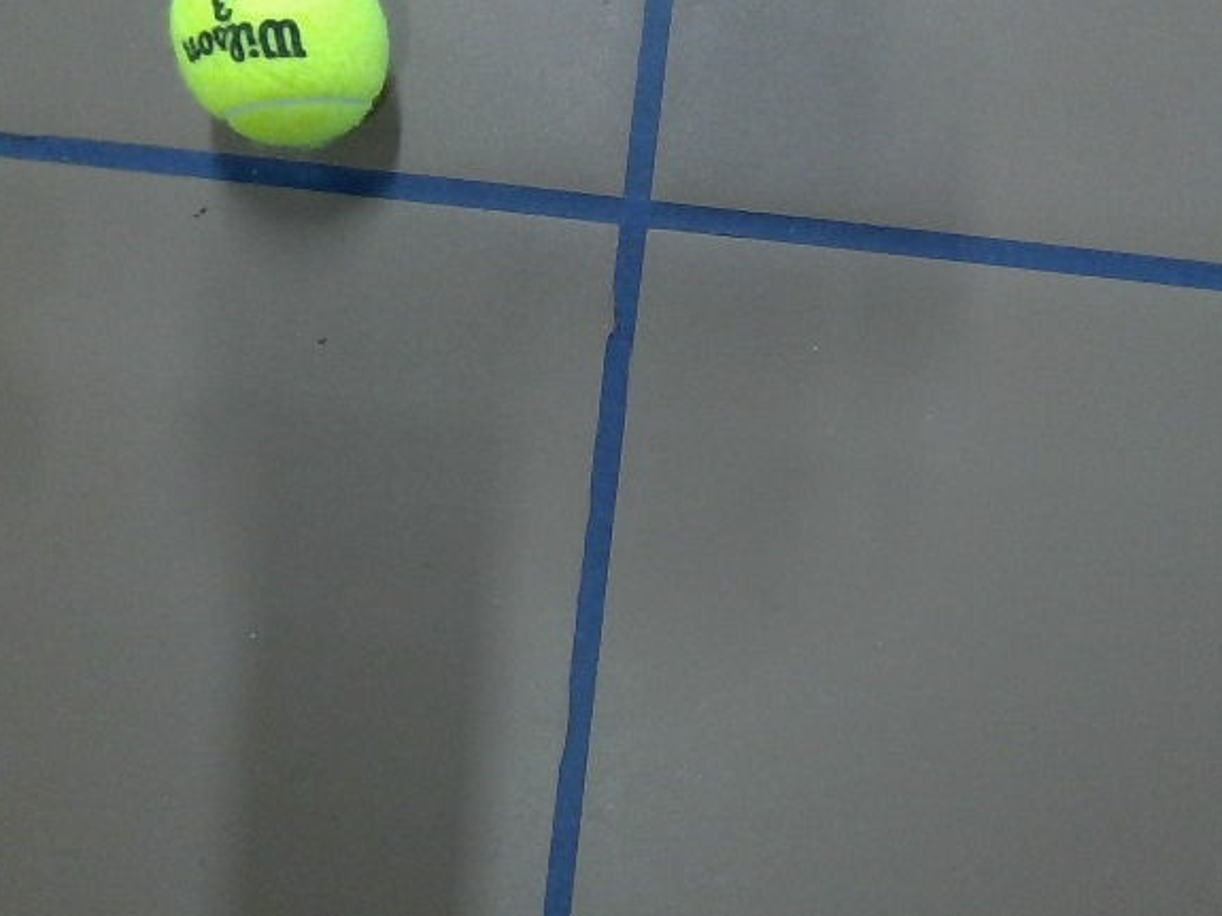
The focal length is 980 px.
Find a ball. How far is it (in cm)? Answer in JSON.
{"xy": [279, 35], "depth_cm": 30.0}
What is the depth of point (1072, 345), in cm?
36.5
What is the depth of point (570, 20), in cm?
36.1
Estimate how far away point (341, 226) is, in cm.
36.2
